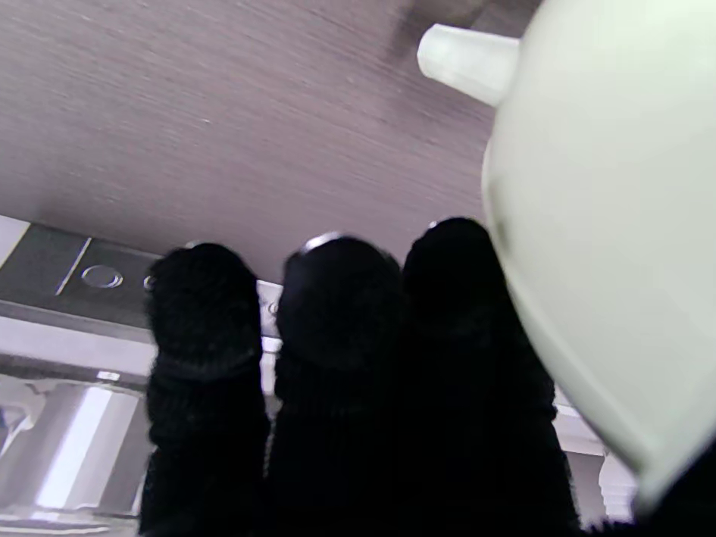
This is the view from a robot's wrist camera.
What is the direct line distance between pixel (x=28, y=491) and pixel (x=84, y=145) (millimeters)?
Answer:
Best guess: 206 millimeters.
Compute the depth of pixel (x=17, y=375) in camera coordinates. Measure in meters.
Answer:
0.276 meters.
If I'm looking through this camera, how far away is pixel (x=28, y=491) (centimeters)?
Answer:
Around 25.5 centimeters.
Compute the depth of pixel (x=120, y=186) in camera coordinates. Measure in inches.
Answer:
Estimated at 9.8 inches.
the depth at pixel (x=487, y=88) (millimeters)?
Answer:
Pixel (x=487, y=88) sits about 119 millimeters away.
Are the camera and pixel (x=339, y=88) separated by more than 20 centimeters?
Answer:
nope
